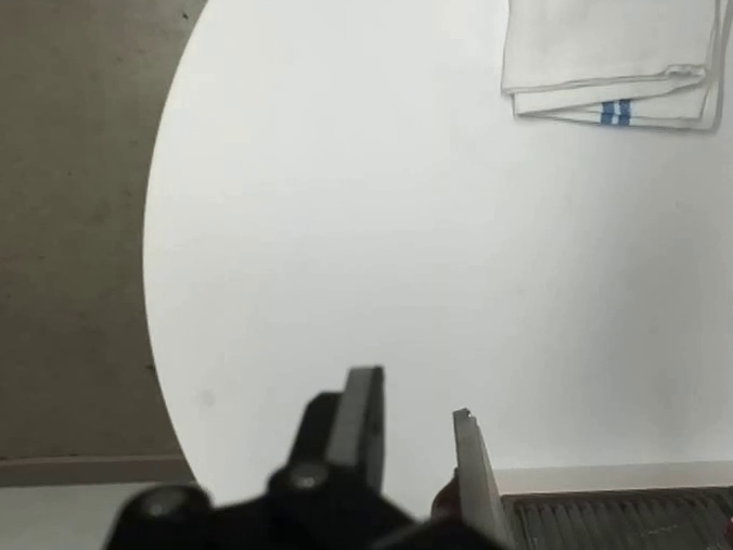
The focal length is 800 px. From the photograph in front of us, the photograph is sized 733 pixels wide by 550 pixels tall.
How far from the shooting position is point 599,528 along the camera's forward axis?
2.097 feet

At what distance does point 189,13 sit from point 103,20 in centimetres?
14.8

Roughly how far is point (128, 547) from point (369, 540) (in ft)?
0.097

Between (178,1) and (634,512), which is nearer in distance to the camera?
(634,512)

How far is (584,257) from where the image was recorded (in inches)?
27.18

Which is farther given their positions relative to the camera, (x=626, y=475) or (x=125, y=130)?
(x=125, y=130)

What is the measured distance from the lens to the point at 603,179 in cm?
67.5

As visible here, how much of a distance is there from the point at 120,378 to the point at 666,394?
1175 mm

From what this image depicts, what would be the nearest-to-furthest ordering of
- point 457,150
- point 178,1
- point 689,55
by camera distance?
point 689,55, point 457,150, point 178,1

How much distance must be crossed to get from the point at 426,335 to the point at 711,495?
289mm

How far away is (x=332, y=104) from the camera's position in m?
0.691

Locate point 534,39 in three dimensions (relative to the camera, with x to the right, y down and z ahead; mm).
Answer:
(137, -192, 647)

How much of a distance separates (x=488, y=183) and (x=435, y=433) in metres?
0.238

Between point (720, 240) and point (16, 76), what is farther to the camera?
point (16, 76)

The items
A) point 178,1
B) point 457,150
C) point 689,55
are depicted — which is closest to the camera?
point 689,55

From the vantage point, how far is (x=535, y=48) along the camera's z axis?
648 millimetres

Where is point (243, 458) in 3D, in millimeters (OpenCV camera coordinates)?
(-115, 175, 765)

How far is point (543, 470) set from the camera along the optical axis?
2.397 feet

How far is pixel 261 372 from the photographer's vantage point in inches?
29.34

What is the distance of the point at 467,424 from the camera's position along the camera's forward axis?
0.371 meters

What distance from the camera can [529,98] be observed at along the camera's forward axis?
2.158ft

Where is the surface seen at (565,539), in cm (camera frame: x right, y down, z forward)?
(16.2, 21.6, 62.6)

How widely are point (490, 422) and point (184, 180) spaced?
35.0cm
